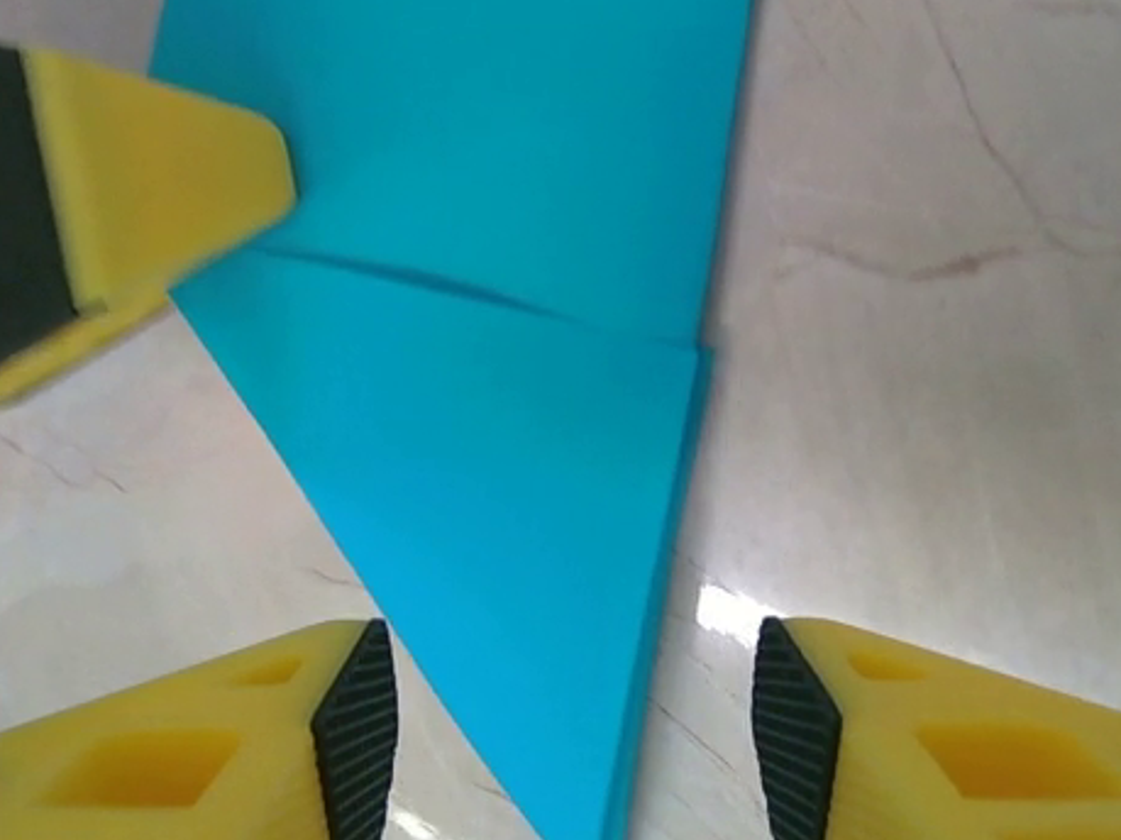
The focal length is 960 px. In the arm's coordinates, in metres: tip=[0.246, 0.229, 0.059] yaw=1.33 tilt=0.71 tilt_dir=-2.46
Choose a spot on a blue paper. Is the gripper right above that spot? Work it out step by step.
Blue paper: pixel (489, 455)
Going straight down, the gripper lands at: (776, 539)
Gap right in the picture ~ -0.044 m
Gap up in the picture ~ 0.009 m
Picture right, in the arm's axes = (cos(yaw), sin(yaw)) = (cos(1.33), sin(1.33)) = (0.238, 0.971)
Picture up, in the arm's axes = (-sin(yaw), cos(yaw)) = (-0.971, 0.238)
Move = gap right * picture right + gap up * picture up = -0.044 * (0.238, 0.971) + 0.009 * (-0.971, 0.238) = (-0.019, -0.041) m
Target = tip + move = (0.246, 0.229) + (-0.019, -0.041) = (0.227, 0.188) m
Length of the move = sqrt((-0.019)**2 + (-0.041)**2) = 0.045 m
Lined up (within 0.02 m)? 0.045 >= 0.02, so no
